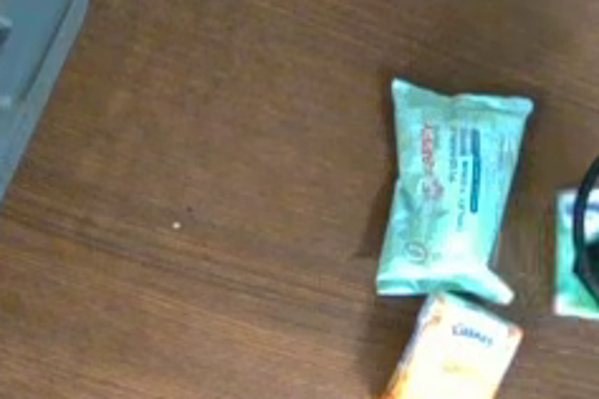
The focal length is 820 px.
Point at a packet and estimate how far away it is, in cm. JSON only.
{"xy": [456, 130], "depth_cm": 49.2}
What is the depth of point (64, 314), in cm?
45.4
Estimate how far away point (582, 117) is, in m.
0.535
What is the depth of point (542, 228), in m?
0.514
